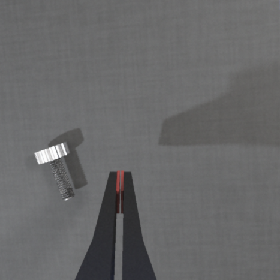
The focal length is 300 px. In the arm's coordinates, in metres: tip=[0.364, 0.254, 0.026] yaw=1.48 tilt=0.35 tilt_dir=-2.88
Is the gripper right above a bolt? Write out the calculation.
Bolt: at (58, 167)
Going straight down, the gripper lands at: (129, 164)
Gap right in the image ≈ -0.050 m
Gap up in the image ≈ -0.001 m
Image right, in the arm's axes = (cos(yaw), sin(yaw)) = (cos(1.48), sin(1.48)) = (0.091, 0.996)
Image up, in the arm's axes = (-sin(yaw), cos(yaw)) = (-0.996, 0.091)
Move = gap right × image right + gap up × image up = -0.050 × (0.091, 0.996) + (-0.001) × (-0.996, 0.091) = (-0.004, -0.050) m
Goal = tip + move = (0.364, 0.254) + (-0.004, -0.050) = (0.360, 0.204) m
Length of the move = √((-0.004)² + (-0.050)²) = 0.050 m
Lined up (within 0.02 m)? 0.050 ≥ 0.02, so no
